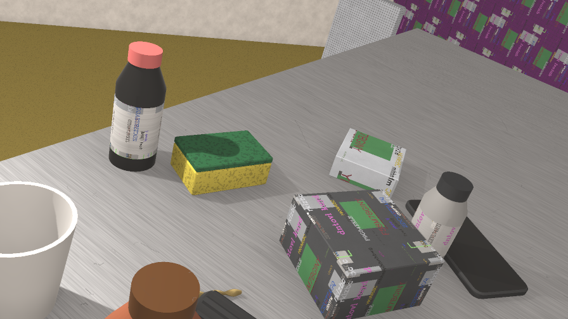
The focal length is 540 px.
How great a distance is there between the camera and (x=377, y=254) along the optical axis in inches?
16.79

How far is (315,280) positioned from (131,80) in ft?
0.788

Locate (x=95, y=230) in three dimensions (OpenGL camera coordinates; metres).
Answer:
(-0.158, -0.060, -0.448)

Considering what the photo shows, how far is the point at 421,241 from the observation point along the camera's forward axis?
45.7 centimetres

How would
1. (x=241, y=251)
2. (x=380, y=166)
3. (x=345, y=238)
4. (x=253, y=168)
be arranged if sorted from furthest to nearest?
(x=380, y=166) → (x=253, y=168) → (x=241, y=251) → (x=345, y=238)

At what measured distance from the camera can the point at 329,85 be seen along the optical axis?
843 mm

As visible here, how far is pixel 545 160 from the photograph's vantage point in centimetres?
81.1

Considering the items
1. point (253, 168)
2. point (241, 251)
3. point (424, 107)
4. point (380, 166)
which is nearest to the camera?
point (241, 251)

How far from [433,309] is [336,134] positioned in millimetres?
295

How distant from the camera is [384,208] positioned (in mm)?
485

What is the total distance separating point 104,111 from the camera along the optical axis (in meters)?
2.366

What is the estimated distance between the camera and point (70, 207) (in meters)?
0.353

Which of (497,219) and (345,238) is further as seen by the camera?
(497,219)

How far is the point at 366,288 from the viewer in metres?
0.419

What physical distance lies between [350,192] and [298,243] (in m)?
0.072

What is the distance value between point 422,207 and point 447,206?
0.97 inches

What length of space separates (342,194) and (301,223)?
52 mm

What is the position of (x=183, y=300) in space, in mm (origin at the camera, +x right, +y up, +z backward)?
(-44, -61, -232)

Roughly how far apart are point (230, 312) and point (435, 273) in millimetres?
179

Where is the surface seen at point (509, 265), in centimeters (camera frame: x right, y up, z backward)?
(22.8, -10.8, -54.3)

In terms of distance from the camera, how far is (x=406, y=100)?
2.867ft

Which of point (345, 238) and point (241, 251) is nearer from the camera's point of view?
point (345, 238)
